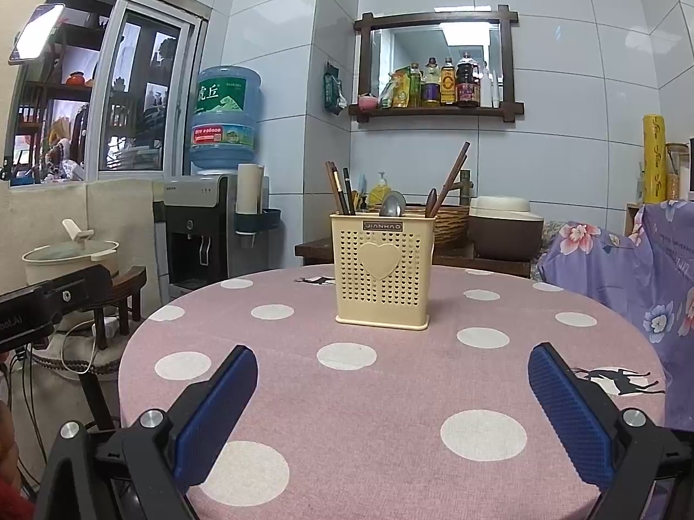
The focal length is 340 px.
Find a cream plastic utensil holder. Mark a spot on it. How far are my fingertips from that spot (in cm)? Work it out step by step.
Where the fingertips would meet: pixel (395, 343), depth ≈ 12.9 cm
Cream plastic utensil holder: pixel (381, 256), depth ≈ 45.7 cm
Ahead = object depth − fingertip depth = 45.7 − 12.9 = 32.8 cm
Right of the fingertips ≈ -1.6 cm
Down from the fingertips ≈ -2.9 cm
Straight-line distance = √(ahead² + right² + down²) = √(32.8² + (-1.6)² + (-2.9)²) = 33.0 cm
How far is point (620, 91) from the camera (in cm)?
115.8
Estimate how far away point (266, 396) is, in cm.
28.7
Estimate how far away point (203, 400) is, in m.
0.073
